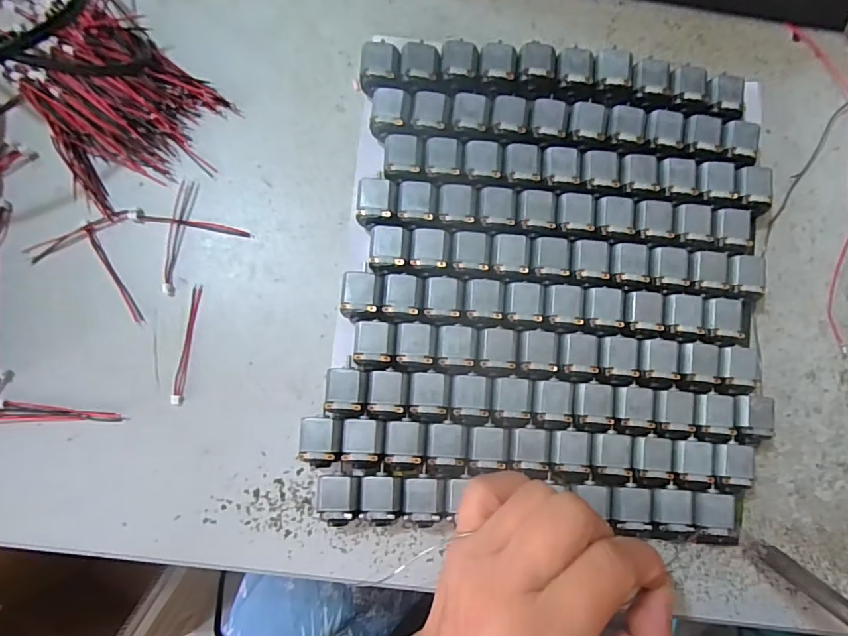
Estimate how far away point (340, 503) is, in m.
0.232
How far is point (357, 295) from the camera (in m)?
0.243
